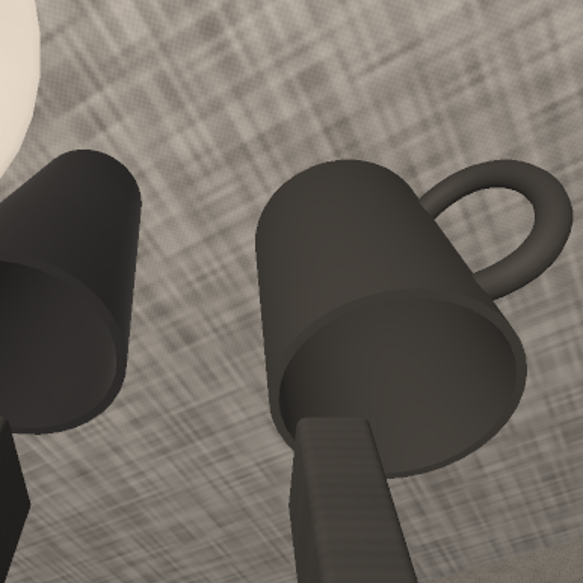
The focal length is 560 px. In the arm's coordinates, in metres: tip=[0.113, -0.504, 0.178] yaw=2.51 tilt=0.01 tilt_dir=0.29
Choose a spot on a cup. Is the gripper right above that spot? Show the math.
Cup: pixel (27, 314)
Going straight down, the gripper lands at: (200, 133)
Error right in the picture ≈ -0.064 m
Error up in the picture ≈ -0.050 m
Picture right, in the arm's axes = (cos(yaw), sin(yaw)) = (cos(2.51), sin(2.51)) = (-0.807, 0.590)
Picture up, in the arm's axes = (-sin(yaw), cos(yaw)) = (-0.590, -0.807)
Move = error right * picture right + error up * picture up = -0.064 * (-0.807, 0.590) + (-0.050) * (-0.590, -0.807) = (0.081, 0.003) m
New position = tip + move = (0.113, -0.504) + (0.081, 0.003) = (0.194, -0.501) m
Length of the move = sqrt(0.081^2 + 0.003^2) = 0.081 m
Lined up (within 0.02 m)? 0.081 >= 0.02, so no
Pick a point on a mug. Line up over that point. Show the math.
Mug: pixel (396, 348)
Going straight down, the gripper lands at: (200, 133)
Error right in the picture ≈ 0.082 m
Error up in the picture ≈ -0.078 m
Picture right, in the arm's axes = (cos(yaw), sin(yaw)) = (cos(2.51), sin(2.51)) = (-0.807, 0.590)
Picture up, in the arm's axes = (-sin(yaw), cos(yaw)) = (-0.590, -0.807)
Move = error right * picture right + error up * picture up = 0.082 * (-0.807, 0.590) + (-0.078) * (-0.590, -0.807) = (-0.020, 0.111) m
New position = tip + move = (0.113, -0.504) + (-0.020, 0.111) = (0.093, -0.393) m
Length of the move = sqrt((-0.020)^2 + 0.111^2) = 0.113 m
Lined up to begin with (within 0.02 m)? 0.113 >= 0.02, so no
